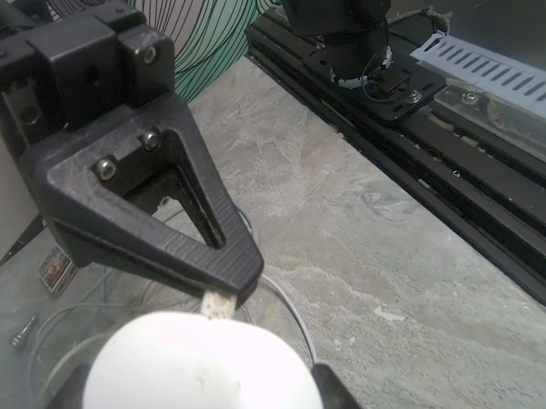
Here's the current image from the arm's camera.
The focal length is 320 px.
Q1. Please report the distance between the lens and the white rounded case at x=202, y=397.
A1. About 0.077 metres.

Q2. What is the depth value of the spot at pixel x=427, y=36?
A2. About 0.435 metres.

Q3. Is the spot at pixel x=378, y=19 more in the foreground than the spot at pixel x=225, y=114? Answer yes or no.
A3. Yes.

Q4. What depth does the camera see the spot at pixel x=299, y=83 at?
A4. About 0.504 metres.

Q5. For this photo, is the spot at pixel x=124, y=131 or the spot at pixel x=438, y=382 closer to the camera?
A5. The spot at pixel x=124, y=131.

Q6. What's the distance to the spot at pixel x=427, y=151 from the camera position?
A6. About 0.370 metres.

